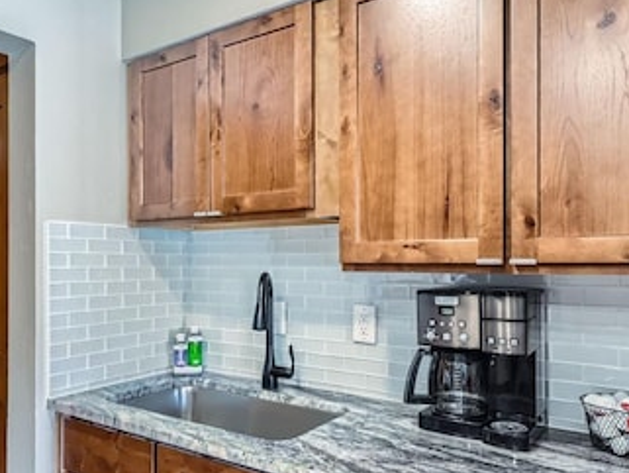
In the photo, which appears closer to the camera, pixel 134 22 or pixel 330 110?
pixel 330 110

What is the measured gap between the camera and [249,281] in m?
2.24

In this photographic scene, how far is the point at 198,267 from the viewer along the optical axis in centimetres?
239

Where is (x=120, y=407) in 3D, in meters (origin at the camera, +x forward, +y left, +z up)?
(1.72, 0.63, -0.56)

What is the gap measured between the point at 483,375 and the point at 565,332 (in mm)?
264

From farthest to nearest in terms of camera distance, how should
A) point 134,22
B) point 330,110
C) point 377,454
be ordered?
point 134,22 > point 330,110 > point 377,454

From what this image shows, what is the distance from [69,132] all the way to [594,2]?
1586 mm

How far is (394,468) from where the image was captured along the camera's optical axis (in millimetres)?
1298

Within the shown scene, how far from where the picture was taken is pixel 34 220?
182 centimetres

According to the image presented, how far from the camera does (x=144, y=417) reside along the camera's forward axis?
5.28 ft

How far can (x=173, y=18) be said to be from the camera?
201cm

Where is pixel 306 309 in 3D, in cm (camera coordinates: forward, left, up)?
(210, 4, -28)

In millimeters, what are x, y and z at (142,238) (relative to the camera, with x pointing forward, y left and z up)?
(2185, 694, -13)

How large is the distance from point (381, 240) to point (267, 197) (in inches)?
15.7

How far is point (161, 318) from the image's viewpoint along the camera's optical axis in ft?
7.43

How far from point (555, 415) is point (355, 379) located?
0.63 m

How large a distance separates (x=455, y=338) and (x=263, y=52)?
105 cm

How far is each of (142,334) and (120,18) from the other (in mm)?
1220

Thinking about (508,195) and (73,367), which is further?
(73,367)

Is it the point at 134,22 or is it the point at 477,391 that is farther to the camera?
the point at 134,22

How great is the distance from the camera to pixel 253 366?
87.1 inches

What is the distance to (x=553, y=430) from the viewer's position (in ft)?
5.26

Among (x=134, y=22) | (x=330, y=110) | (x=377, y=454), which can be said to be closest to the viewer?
(x=377, y=454)
